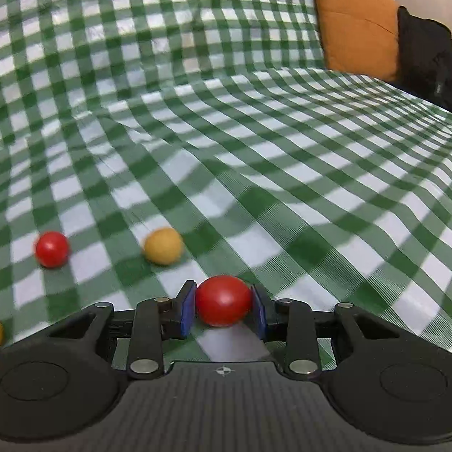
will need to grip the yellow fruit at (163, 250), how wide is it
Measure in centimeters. 3.0 cm.
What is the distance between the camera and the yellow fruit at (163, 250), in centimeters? 17.9 cm.
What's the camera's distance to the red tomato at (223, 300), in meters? 0.124 m.
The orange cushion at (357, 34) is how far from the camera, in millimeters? 573 mm.
